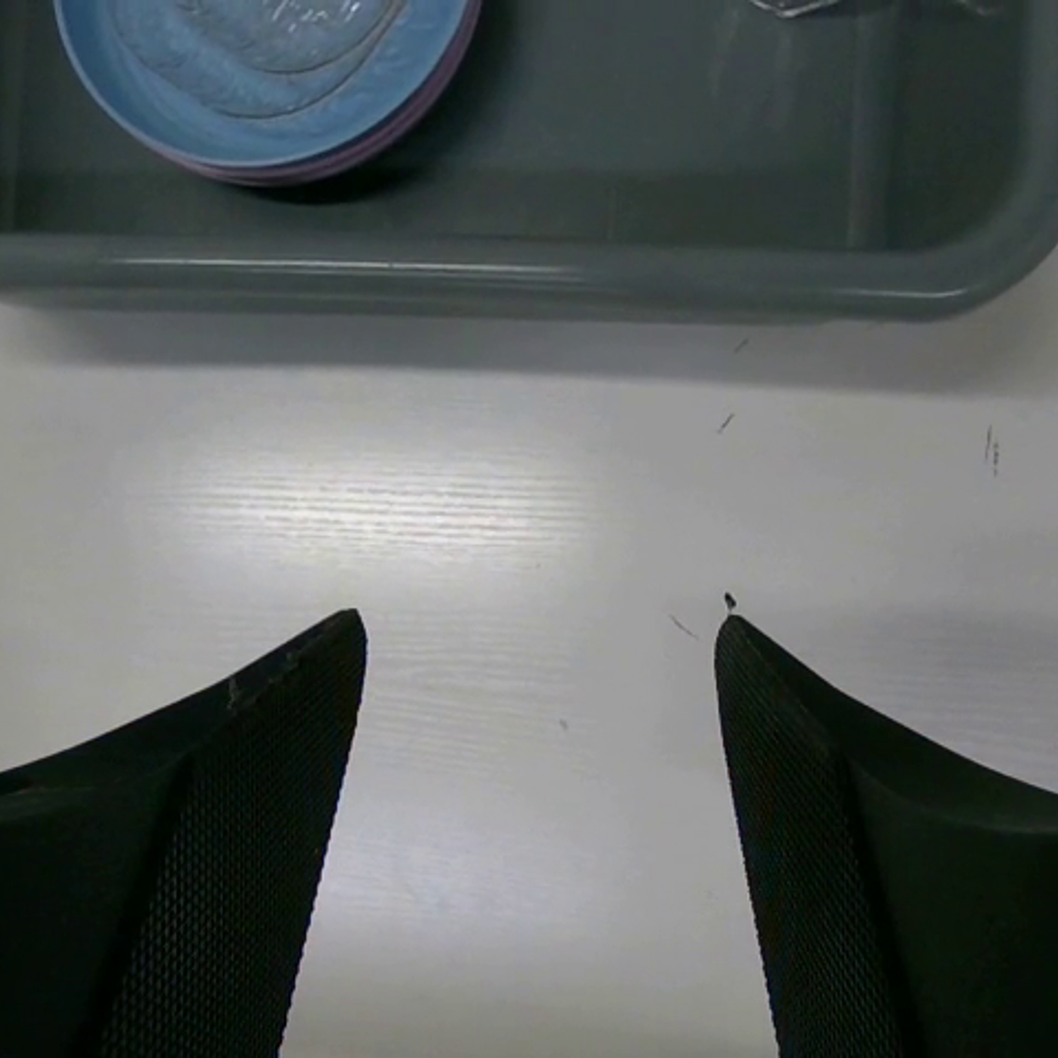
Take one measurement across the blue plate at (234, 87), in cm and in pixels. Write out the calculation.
Actual size ≈ 15.5 cm
Edge pixels: (87, 85), (424, 85)
Apparent size = 424 - 87 = 337 px
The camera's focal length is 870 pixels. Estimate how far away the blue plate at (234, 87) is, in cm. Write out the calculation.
Distance = focal length × actual size / apparent size = 870 × 15.5 / 337 = 40.0 cm
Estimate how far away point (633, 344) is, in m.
0.407
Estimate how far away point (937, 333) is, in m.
0.390
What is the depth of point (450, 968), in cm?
41.2
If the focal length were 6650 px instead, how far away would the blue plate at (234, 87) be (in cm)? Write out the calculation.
Distance = focal length × actual size / apparent size = 6650 × 15.5 / 337 = 305.9 cm
